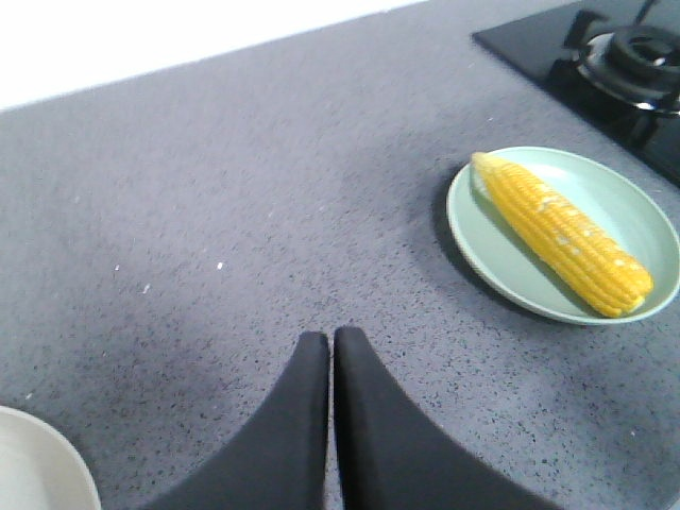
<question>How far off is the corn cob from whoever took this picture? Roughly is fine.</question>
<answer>About 0.39 metres.</answer>
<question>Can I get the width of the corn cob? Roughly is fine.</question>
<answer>About 0.05 metres.</answer>
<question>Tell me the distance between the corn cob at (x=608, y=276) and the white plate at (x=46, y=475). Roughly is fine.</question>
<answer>About 0.39 metres.</answer>
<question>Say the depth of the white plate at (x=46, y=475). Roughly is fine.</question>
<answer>About 0.30 metres.</answer>
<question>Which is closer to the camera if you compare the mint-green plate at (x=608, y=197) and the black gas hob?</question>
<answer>The mint-green plate.</answer>
